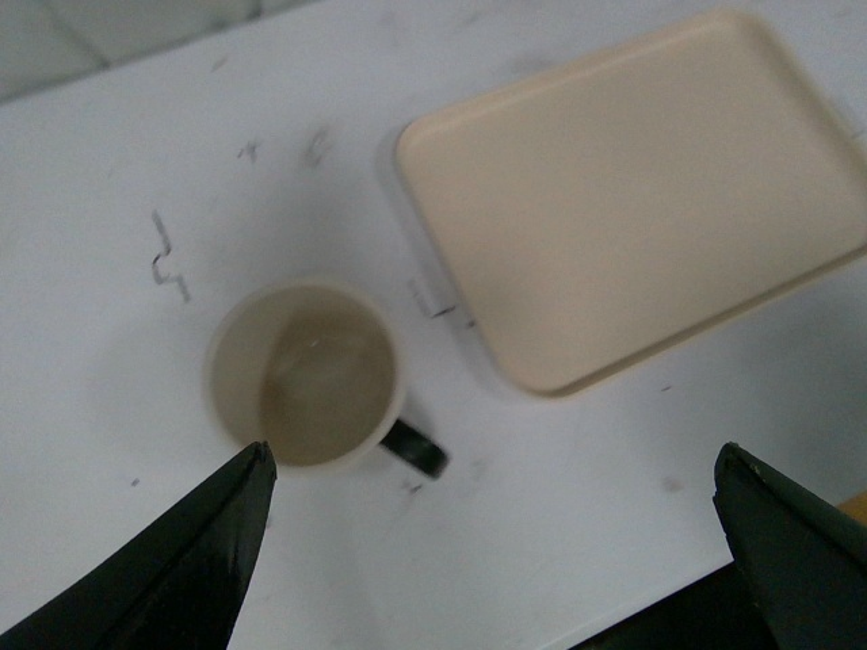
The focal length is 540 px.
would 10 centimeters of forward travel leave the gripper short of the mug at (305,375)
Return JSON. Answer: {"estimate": true}
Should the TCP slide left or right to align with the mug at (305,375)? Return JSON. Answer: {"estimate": "left"}
